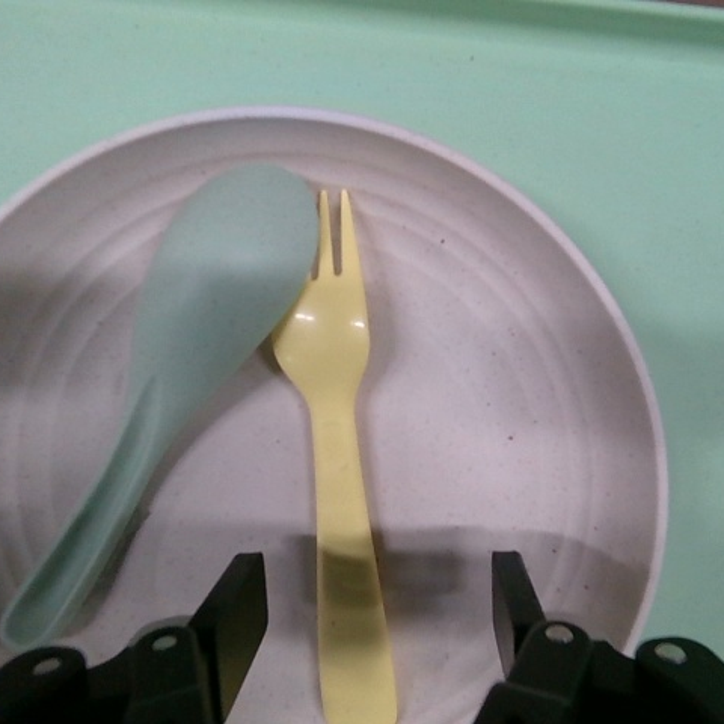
Q: To set a cup down as far from the off-white plate located at (x=534, y=408) as possible, which side of the image should it go on, left or right?
A: left
Q: To set a cup at the far left of the pair in the image, next to which object should it go, the pale green spoon located at (x=189, y=392) or the pale yellow fork located at (x=335, y=453)?
A: the pale green spoon
Q: A point one quarter of the way from the pale green spoon located at (x=189, y=392) toward the pale yellow fork located at (x=335, y=453) lies on which side of the pale green spoon located at (x=189, y=392), left or right?
A: right
